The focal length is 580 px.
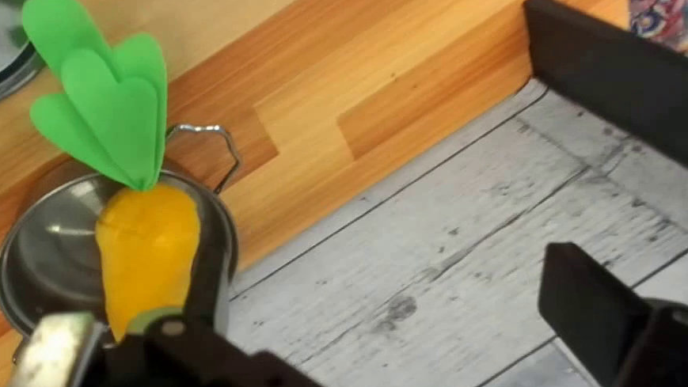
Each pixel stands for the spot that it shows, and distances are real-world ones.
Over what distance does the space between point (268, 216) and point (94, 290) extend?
0.092 metres

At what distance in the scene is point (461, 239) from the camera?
0.282m

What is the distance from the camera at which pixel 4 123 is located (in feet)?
0.710

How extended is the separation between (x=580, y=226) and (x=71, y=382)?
0.745 ft

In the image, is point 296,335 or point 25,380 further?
point 296,335

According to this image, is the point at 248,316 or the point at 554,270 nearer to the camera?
the point at 554,270

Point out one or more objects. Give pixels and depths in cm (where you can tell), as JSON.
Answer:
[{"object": "carrot plushie", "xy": [149, 249]}, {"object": "pot", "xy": [48, 254], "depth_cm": 25.1}]

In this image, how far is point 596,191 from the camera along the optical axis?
0.272 m

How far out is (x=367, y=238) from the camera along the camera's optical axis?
30.2cm

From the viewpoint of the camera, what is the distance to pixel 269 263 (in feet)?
1.023

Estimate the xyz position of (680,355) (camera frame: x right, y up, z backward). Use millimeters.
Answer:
(57, -28, -104)

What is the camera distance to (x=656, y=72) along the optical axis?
230mm

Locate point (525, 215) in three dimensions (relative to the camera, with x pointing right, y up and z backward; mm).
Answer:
(83, -10, -278)

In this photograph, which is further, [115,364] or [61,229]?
[61,229]

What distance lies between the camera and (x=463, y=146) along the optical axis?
309mm

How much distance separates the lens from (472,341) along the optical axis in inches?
9.67

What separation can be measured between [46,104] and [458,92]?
195 millimetres

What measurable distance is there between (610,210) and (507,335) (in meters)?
0.074
